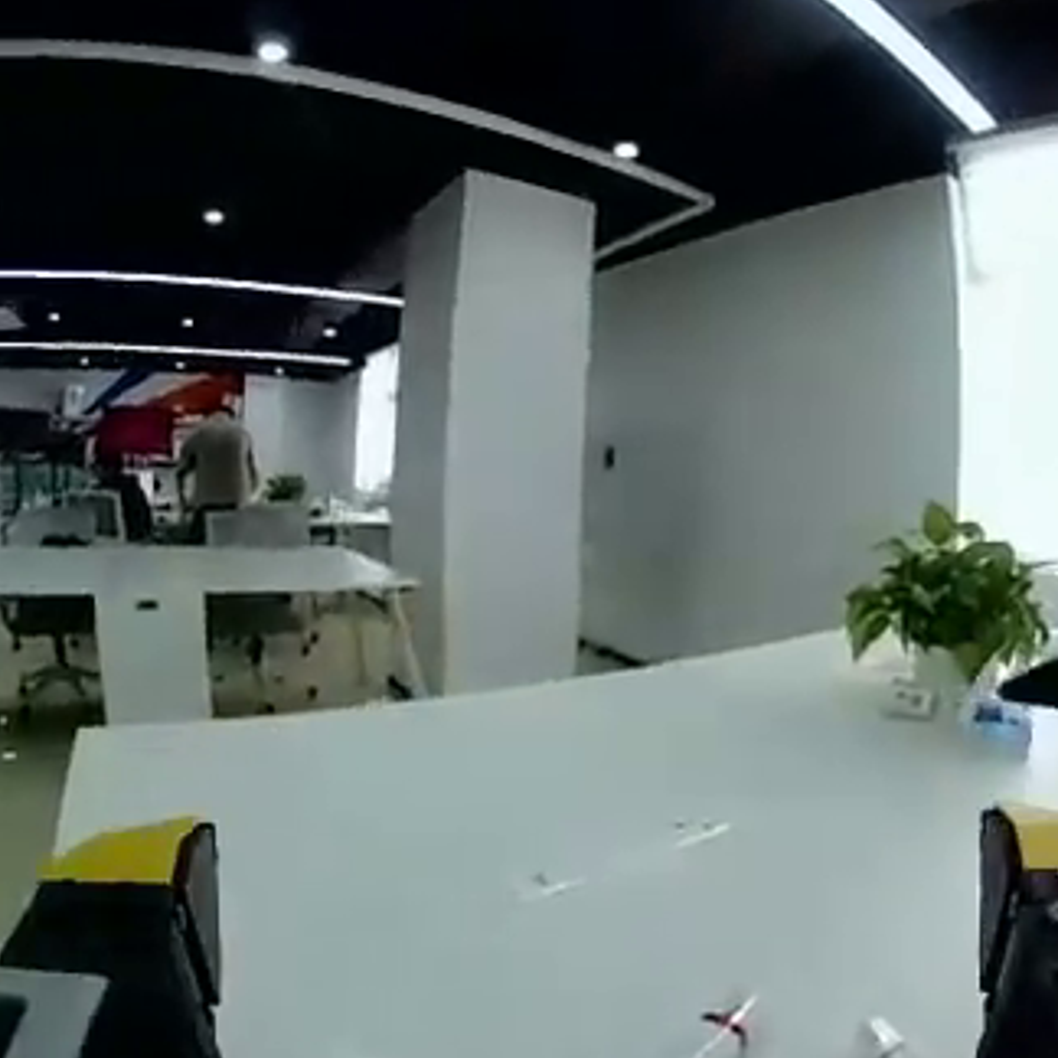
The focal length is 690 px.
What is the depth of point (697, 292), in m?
3.452
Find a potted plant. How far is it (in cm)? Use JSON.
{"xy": [955, 589], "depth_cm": 105.3}
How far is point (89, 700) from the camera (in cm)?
248.6
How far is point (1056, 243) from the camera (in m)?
2.022
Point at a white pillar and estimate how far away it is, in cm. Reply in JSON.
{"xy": [497, 253], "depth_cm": 283.4}
